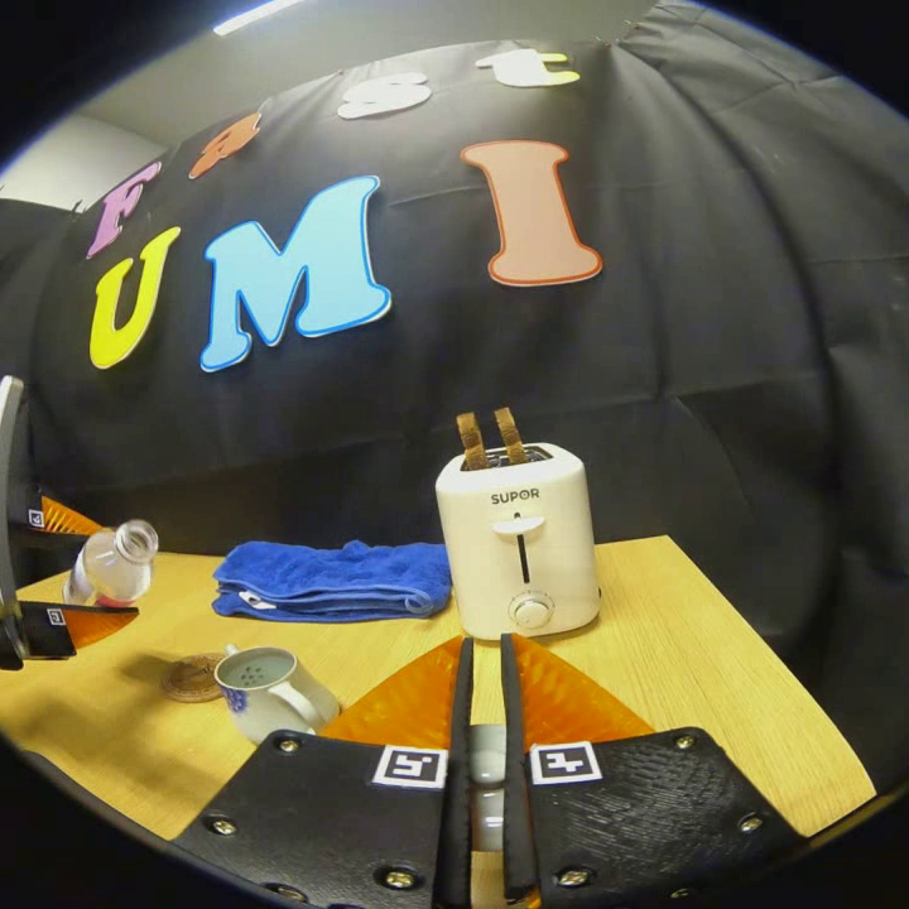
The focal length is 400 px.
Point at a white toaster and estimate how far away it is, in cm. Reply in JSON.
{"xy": [515, 509], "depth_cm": 28.8}
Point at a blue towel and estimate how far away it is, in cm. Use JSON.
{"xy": [364, 582], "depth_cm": 40.5}
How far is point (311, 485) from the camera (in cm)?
55.3
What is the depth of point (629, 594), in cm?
35.8
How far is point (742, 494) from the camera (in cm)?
45.5
